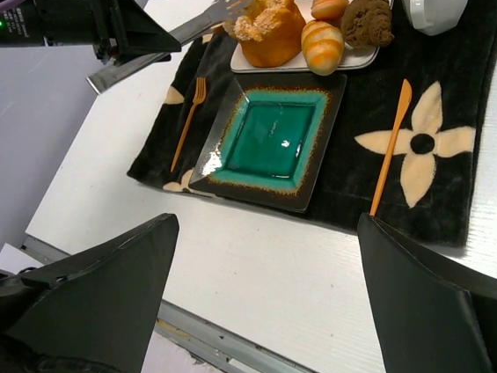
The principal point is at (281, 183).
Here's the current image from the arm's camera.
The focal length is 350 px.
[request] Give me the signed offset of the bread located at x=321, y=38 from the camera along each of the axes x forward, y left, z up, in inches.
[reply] (18.5, -2.1, 7.8)
